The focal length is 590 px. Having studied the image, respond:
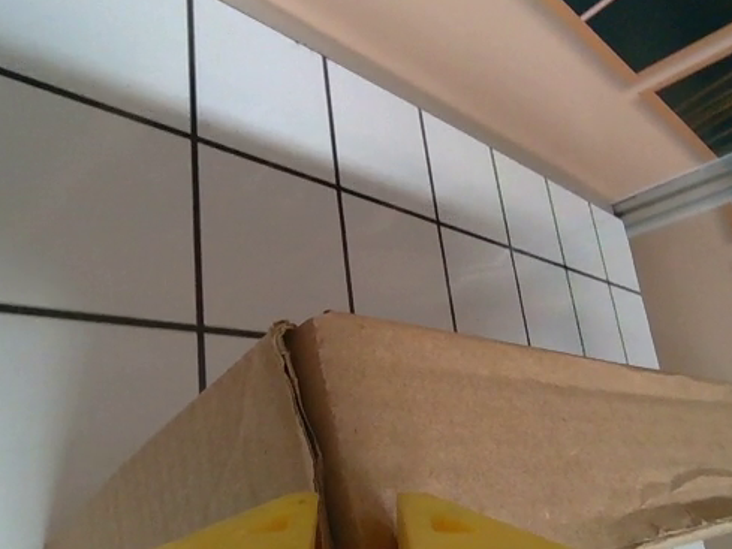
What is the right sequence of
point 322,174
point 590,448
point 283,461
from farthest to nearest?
point 322,174, point 590,448, point 283,461

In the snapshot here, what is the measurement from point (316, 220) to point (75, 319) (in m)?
0.153

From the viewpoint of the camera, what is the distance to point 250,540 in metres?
0.072

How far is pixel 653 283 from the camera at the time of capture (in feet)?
2.537

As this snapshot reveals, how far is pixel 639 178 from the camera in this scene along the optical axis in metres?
0.732

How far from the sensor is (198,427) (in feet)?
0.410

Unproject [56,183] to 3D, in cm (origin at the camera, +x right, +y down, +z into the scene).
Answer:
(-12.7, -3.7, 24.1)

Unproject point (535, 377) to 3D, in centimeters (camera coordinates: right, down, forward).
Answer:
(4.1, 2.5, 14.5)

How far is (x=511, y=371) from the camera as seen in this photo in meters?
0.140

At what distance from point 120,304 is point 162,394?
0.136ft

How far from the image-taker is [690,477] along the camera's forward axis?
168 millimetres

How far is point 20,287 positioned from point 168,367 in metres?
0.066

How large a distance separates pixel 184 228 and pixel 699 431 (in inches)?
8.84

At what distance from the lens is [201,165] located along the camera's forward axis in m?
0.298

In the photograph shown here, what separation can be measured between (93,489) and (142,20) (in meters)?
0.226

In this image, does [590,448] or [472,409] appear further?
[590,448]

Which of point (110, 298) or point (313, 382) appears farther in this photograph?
point (110, 298)

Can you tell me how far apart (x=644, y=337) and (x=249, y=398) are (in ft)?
2.172

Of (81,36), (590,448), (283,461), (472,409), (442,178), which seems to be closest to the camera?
(283,461)

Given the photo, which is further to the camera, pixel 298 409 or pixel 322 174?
pixel 322 174

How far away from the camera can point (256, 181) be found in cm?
32.2

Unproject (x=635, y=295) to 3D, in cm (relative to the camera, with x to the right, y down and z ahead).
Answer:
(31.3, 2.5, 69.4)

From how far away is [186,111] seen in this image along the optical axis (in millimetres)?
302
